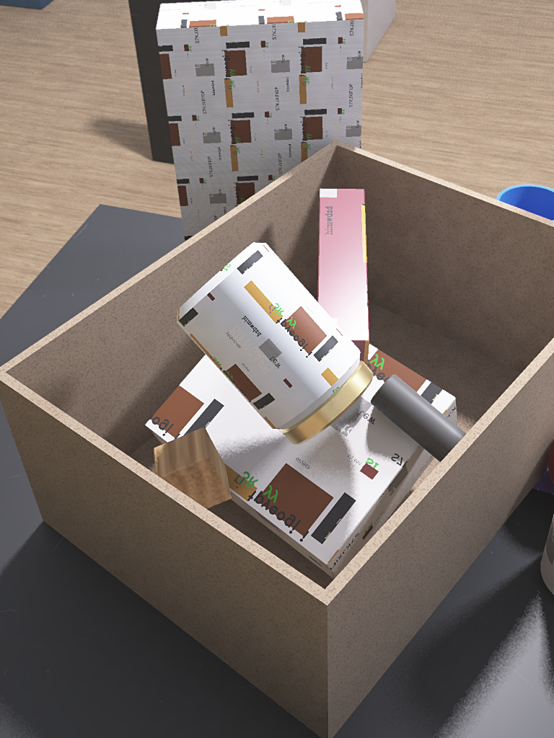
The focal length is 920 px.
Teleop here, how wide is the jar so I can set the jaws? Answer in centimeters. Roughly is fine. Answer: 8 cm
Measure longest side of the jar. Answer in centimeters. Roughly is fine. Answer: 13 cm
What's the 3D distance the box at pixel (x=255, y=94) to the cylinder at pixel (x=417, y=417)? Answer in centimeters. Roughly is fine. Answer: 35 cm
